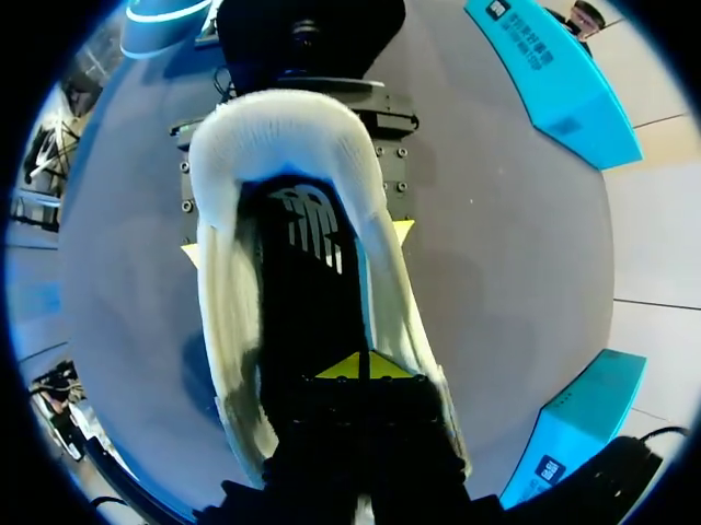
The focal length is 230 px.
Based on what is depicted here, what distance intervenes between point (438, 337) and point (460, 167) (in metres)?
0.15

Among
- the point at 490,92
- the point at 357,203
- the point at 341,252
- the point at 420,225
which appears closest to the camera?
the point at 357,203

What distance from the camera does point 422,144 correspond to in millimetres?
168

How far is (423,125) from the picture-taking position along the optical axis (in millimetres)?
168

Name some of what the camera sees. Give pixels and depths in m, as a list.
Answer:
- insole [301, 284]: 0.115 m

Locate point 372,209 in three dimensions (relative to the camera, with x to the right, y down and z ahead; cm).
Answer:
(0.2, -1.7, 6.3)

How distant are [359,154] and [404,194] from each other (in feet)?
0.24

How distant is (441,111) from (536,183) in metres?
0.14

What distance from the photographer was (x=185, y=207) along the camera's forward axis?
0.08 metres

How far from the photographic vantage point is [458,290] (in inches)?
6.95

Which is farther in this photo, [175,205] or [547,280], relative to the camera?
[547,280]

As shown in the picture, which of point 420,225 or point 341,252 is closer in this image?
point 341,252

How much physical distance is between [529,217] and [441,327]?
156mm

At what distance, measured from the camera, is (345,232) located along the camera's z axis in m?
0.12

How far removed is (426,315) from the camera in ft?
0.56

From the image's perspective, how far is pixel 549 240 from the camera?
207mm

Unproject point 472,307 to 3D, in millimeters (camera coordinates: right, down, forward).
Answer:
(92, 33, 180)

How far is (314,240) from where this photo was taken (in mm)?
116
